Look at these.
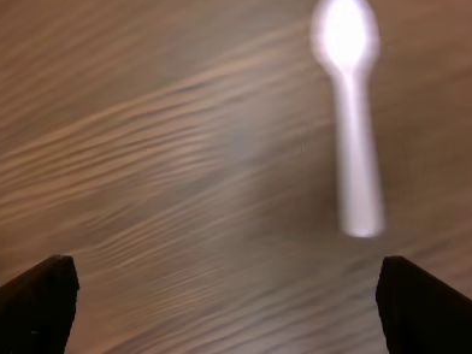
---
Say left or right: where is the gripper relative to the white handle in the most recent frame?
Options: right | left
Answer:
left
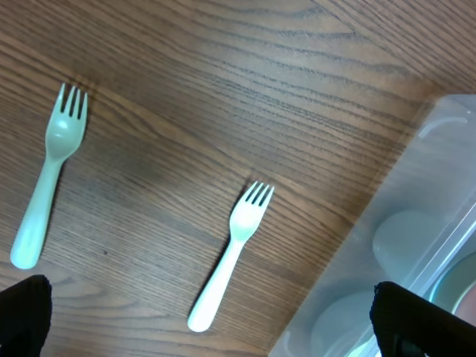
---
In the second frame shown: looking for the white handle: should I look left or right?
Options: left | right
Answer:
left
